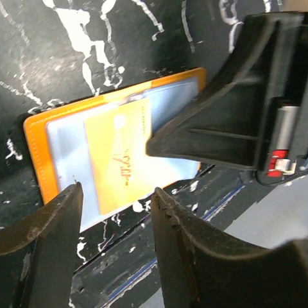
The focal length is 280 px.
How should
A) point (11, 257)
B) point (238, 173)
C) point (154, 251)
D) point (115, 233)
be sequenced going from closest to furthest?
1. point (11, 257)
2. point (115, 233)
3. point (154, 251)
4. point (238, 173)

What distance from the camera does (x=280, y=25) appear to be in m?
0.167

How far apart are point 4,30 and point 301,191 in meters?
0.547

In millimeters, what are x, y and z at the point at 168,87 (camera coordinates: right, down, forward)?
(10, -52, 220)

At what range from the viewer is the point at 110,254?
0.868ft

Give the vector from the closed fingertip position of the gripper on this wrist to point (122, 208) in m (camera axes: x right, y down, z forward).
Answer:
(-0.007, 0.028, 0.094)

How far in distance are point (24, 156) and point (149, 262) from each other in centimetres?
20.2

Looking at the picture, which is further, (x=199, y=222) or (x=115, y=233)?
(x=115, y=233)

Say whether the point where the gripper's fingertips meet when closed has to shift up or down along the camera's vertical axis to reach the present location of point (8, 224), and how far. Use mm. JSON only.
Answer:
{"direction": "down", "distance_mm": 29}

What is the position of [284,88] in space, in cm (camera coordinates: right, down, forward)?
(8.0, -4.0, 18.2)

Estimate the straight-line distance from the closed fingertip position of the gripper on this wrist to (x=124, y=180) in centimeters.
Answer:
7.8

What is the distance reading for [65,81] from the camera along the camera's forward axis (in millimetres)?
170

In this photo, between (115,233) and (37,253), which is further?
(115,233)

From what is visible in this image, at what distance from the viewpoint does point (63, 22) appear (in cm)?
15.6

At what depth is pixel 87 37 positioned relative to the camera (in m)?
0.169

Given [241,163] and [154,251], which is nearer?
[241,163]

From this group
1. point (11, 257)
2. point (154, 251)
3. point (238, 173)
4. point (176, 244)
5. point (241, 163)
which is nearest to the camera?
point (11, 257)

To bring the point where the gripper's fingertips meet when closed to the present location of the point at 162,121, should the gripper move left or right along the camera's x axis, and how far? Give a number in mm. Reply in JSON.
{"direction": "right", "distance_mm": 27}

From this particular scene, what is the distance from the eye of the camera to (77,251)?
0.763 feet

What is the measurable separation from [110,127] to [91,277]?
0.504ft

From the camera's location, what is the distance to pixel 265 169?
7.69 inches

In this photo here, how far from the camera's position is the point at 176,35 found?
215mm

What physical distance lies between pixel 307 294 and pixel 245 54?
0.567 ft

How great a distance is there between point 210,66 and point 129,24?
0.315 feet

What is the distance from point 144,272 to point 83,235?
116 millimetres

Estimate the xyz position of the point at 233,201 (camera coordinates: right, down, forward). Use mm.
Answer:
(105, 64, 383)

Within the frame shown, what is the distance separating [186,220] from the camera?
0.311 feet
